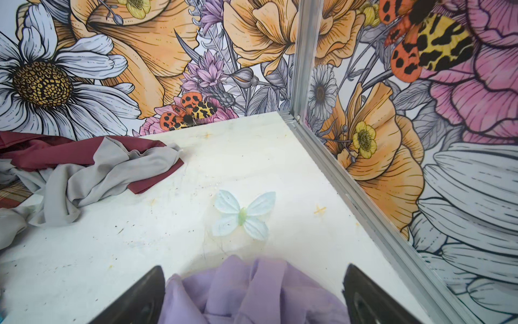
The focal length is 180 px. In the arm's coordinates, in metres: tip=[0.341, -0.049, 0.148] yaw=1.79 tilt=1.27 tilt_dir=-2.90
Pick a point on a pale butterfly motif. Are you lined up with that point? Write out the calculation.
Pale butterfly motif: pixel (242, 215)
Going straight down, the gripper lands at: (255, 297)
Gap right in the picture ≈ -0.023 m
Gap up in the picture ≈ 0.130 m
Picture right, in the arm's axes = (cos(yaw), sin(yaw)) = (cos(1.79), sin(1.79)) = (-0.217, 0.976)
Picture up, in the arm's axes = (-sin(yaw), cos(yaw)) = (-0.976, -0.217)
Move = gap right × picture right + gap up × picture up = -0.023 × (-0.217, 0.976) + 0.130 × (-0.976, -0.217) = (-0.122, -0.051) m
New position = tip + move = (0.341, -0.049) + (-0.122, -0.051) = (0.219, -0.100) m
Distance to move = √((-0.122)² + (-0.051)²) = 0.132 m
Lined up (within 0.02 m)? 0.132 ≥ 0.02, so no
